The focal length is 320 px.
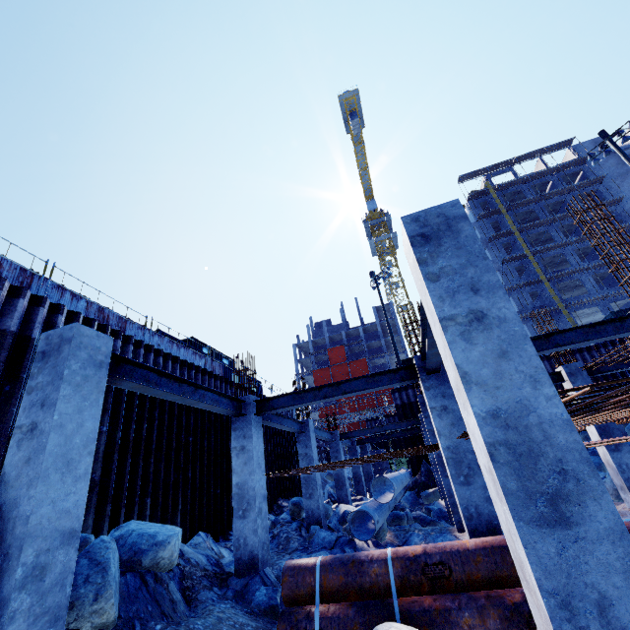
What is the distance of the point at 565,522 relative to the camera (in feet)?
6.63

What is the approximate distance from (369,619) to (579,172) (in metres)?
60.9

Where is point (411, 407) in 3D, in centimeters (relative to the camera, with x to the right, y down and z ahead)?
(725, 688, 2355)

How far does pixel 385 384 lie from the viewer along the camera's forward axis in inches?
311

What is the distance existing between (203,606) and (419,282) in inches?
270

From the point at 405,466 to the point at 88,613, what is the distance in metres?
33.0

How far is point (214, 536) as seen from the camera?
1269 cm

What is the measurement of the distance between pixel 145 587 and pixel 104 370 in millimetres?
3610

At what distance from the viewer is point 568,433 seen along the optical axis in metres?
2.20

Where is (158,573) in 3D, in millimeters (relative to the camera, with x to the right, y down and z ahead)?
(-2738, 4534, 5527)

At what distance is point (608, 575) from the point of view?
1869 mm

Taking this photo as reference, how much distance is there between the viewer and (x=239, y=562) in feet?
22.9

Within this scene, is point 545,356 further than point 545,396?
Yes

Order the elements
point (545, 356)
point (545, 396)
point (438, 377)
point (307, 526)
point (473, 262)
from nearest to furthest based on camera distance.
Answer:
point (545, 396) < point (473, 262) < point (438, 377) < point (307, 526) < point (545, 356)

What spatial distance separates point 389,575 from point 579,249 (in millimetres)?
46998

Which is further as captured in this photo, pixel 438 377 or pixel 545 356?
pixel 545 356

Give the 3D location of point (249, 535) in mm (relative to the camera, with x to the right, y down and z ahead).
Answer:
(-1483, 4985, 7137)

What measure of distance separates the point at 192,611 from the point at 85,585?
95.3 inches

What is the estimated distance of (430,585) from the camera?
4.98m

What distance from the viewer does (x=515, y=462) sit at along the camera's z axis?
222 cm

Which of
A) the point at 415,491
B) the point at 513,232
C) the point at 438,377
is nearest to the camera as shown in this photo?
the point at 438,377

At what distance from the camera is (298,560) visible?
5859 millimetres

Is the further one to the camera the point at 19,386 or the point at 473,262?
the point at 19,386
